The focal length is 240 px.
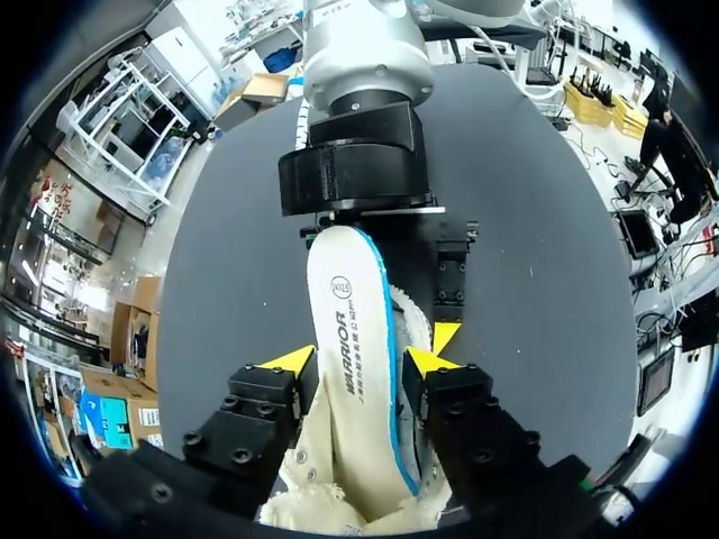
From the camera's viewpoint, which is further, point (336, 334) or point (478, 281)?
point (478, 281)

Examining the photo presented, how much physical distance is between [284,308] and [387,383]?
0.511 ft

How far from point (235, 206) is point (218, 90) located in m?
3.99

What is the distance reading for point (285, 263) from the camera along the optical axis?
0.833ft

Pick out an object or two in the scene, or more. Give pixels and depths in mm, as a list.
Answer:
- white insole (343,337): 124 mm

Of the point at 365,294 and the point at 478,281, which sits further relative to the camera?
the point at 478,281

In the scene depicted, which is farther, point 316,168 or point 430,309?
point 430,309

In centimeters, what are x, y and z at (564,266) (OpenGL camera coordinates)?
(19.5, -0.3, -16.7)

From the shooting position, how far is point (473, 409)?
0.206 feet

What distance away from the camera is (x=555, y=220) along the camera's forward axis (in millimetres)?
184

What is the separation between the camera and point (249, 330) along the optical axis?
0.778 ft

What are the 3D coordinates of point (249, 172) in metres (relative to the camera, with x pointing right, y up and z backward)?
(-0.189, 0.155, -0.349)

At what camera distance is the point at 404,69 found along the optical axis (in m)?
0.11

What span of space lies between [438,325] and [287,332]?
0.15m

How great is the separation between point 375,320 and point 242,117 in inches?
50.24

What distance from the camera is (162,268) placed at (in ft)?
5.37

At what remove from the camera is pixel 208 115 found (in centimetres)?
248.5

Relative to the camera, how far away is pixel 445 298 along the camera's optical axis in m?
0.15
